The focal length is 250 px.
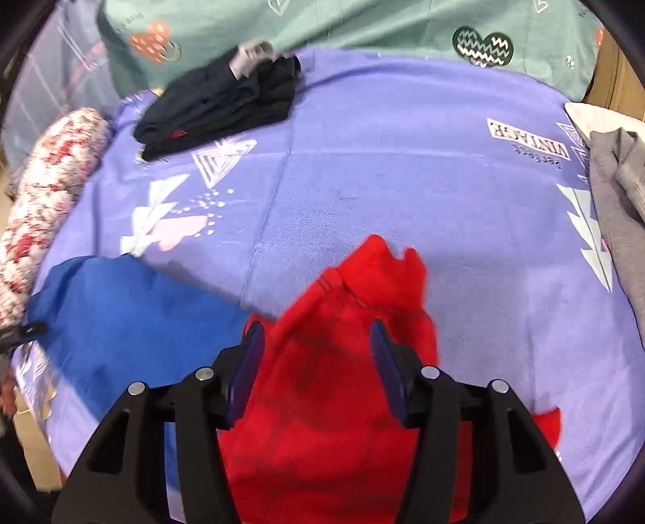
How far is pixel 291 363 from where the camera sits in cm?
15.2

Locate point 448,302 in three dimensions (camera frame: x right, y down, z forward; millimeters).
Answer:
(99, 30, 171)

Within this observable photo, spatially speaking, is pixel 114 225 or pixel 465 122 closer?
pixel 465 122

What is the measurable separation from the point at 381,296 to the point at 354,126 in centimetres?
22.4

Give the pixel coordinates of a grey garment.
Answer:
[621, 210]

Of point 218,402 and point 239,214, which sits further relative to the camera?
point 239,214

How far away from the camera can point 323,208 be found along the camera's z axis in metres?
0.23

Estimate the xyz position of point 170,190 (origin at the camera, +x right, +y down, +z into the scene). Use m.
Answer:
(-0.215, -0.104, 0.301)

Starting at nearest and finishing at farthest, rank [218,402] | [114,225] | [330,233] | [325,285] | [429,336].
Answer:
[218,402] < [429,336] < [325,285] < [330,233] < [114,225]

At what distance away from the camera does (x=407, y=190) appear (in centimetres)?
22.5

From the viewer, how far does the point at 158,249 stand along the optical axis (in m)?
0.25

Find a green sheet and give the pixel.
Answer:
(322, 24)

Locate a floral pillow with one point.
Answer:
[48,193]

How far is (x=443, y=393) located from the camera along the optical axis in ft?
0.21

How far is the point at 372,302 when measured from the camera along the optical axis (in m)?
0.16

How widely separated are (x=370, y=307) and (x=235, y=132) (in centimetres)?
30.2

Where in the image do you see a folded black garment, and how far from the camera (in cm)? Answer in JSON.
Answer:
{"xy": [217, 105], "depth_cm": 27.0}

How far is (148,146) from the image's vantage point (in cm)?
29.9

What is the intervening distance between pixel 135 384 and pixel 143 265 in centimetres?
20.0

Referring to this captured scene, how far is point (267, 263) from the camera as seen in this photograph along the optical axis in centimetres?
21.5

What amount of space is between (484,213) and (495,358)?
13.7 cm
